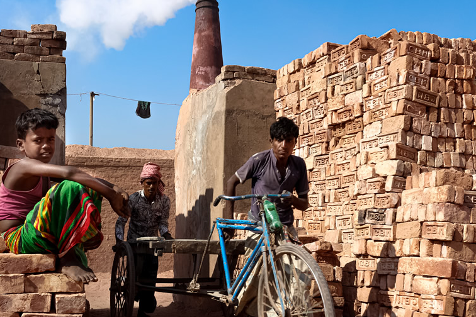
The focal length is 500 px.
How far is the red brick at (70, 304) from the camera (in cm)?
322.7
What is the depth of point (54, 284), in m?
3.246
